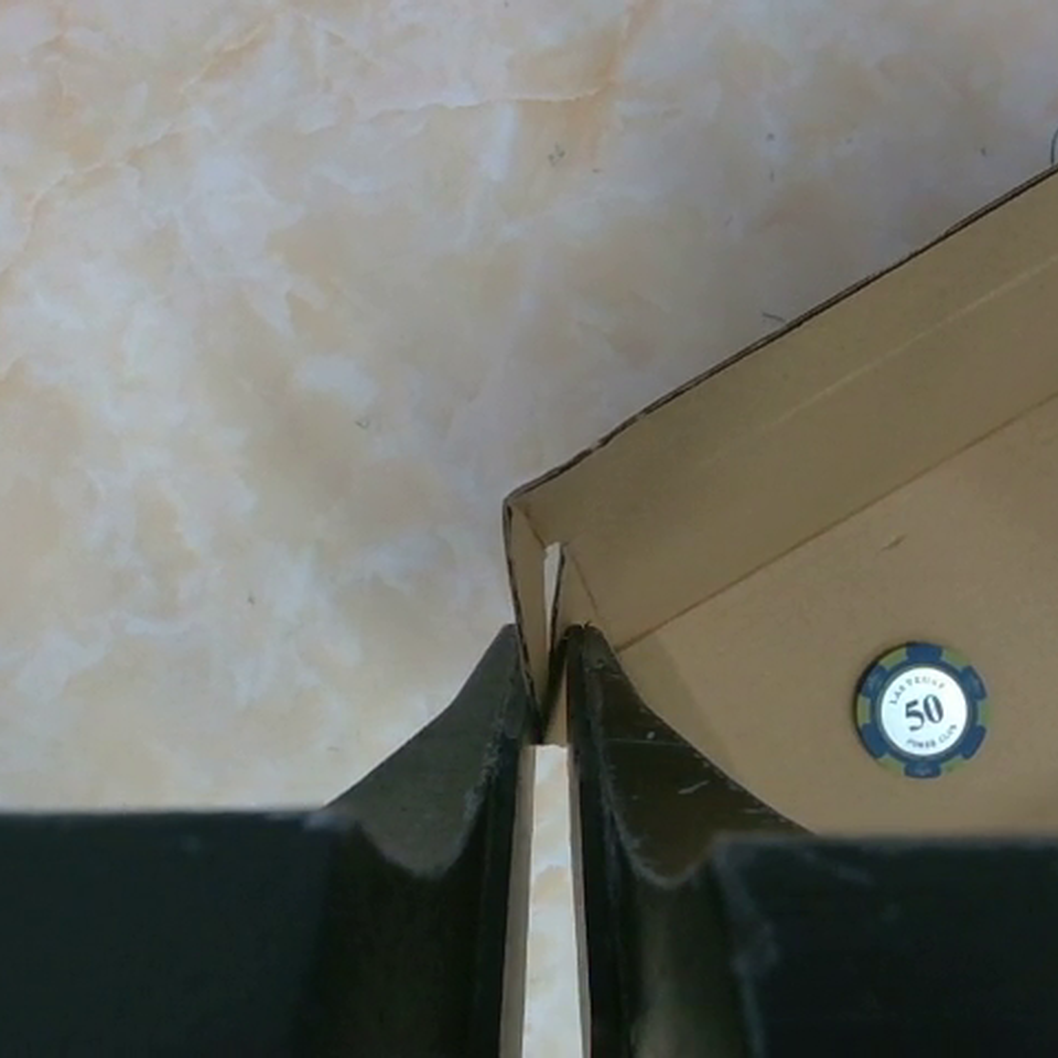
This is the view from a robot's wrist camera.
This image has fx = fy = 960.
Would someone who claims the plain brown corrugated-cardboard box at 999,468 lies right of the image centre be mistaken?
no
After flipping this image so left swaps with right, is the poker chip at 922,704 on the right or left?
left
